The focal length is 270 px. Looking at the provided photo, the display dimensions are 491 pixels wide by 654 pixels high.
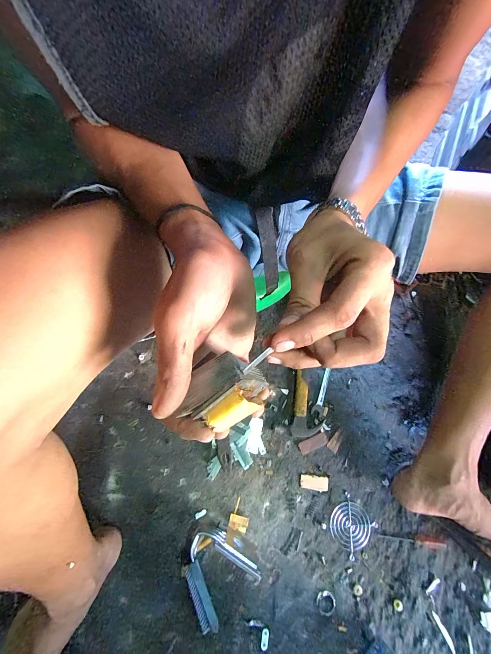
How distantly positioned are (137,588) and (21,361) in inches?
20.11

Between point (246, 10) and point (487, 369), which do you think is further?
point (487, 369)

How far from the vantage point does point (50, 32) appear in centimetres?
14.9

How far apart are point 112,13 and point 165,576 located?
0.668 meters

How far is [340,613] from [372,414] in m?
0.334

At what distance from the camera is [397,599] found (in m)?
0.467

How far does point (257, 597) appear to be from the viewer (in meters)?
0.456

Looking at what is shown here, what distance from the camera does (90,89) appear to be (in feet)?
0.592

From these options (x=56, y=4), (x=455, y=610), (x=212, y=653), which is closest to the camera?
(x=56, y=4)

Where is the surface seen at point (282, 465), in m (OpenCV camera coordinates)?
(0.071, 0.267, 0.527)

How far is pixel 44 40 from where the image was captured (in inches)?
5.88

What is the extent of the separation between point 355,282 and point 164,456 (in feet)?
1.654

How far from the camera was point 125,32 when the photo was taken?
0.164 metres

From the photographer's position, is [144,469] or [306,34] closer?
[306,34]

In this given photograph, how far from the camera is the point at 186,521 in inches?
19.23

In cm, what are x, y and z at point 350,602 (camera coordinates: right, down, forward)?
(17.7, 46.3, 46.1)

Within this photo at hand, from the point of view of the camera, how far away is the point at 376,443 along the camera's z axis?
55.6cm

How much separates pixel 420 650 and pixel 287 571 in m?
0.237

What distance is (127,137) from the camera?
249 mm

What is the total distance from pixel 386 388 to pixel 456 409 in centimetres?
14.8

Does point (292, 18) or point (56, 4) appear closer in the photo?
point (56, 4)

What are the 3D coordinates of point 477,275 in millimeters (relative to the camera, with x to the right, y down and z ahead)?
(387, -86, 459)

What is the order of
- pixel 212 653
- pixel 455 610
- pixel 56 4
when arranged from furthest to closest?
pixel 455 610, pixel 212 653, pixel 56 4
